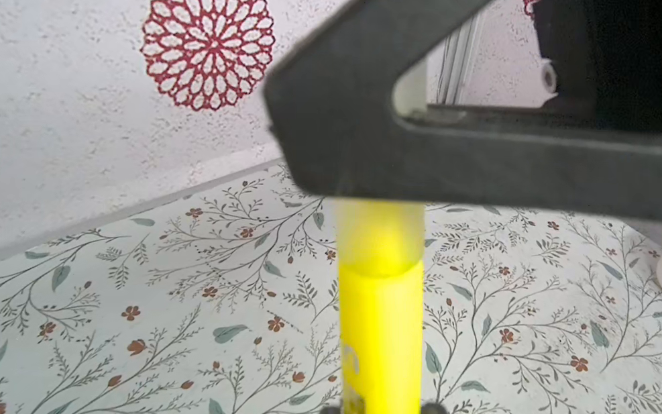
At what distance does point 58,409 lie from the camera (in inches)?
16.33

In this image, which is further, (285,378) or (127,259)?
(127,259)

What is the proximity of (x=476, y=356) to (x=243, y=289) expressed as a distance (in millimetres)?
254

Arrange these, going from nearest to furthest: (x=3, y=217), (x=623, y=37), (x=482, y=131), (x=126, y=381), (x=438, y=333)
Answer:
(x=482, y=131), (x=623, y=37), (x=126, y=381), (x=438, y=333), (x=3, y=217)

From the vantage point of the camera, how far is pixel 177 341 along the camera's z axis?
0.46 meters

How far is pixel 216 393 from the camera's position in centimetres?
42.5

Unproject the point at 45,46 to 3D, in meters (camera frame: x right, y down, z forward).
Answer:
(-0.285, -0.155, 0.489)

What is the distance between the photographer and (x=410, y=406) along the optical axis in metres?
0.09

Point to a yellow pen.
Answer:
(379,333)

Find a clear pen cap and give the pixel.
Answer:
(379, 232)

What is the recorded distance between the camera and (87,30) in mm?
501

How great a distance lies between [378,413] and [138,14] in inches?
21.30

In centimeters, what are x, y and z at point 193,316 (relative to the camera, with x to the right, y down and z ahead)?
(-13.4, 10.1, 48.4)

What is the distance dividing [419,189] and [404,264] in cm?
2.0

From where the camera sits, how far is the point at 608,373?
0.44 meters

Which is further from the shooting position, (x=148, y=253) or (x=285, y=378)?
(x=148, y=253)

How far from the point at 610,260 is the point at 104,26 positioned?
0.66m

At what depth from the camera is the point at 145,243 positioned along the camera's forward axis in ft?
1.83

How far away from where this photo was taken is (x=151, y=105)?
58.3 cm
